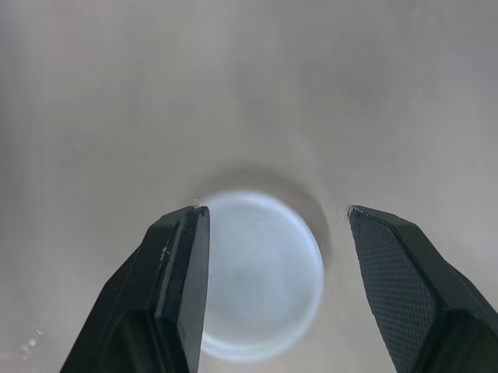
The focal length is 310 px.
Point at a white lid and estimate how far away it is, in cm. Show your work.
Position in the image: (265, 283)
Edges: (262, 193), (263, 358)
Size in the image = √((263 − 262)² + (358 − 193)²) = 165 px
Real size ≈ 6.2 cm
Distance = focal length × real size ÷ size in the image = 310 × 6.2 ÷ 165 = 11.6 cm
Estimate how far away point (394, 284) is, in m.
0.073
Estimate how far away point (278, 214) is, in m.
0.121
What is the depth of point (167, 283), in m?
0.061
